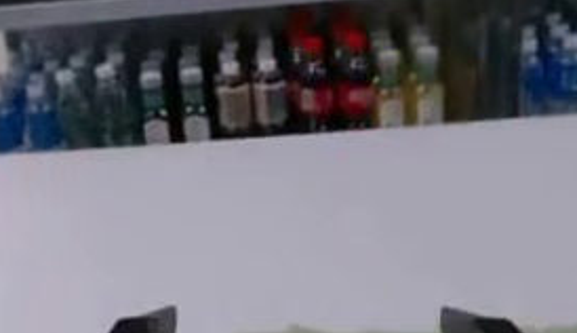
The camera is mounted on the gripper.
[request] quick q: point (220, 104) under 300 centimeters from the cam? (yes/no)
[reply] Yes
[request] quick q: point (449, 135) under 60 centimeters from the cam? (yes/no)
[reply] Yes
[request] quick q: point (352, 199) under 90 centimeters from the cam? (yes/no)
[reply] Yes
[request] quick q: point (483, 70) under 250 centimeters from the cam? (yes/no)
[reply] Yes
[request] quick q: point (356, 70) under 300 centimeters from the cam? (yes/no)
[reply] Yes
